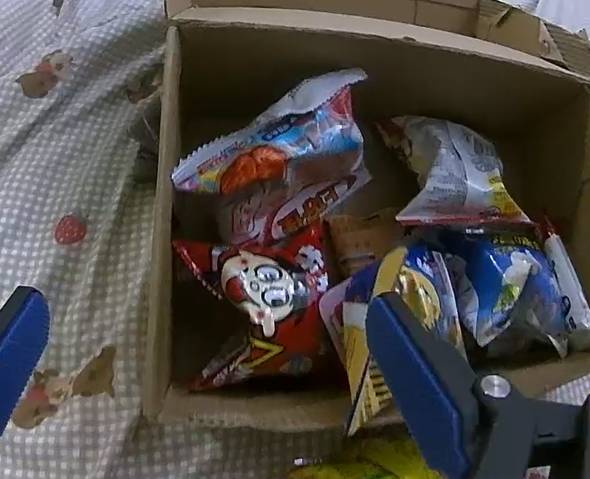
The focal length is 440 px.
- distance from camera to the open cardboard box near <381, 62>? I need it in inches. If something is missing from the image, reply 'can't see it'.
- 9.0 inches
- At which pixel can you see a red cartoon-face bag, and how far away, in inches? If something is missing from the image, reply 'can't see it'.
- <260, 303>, 8.2 inches
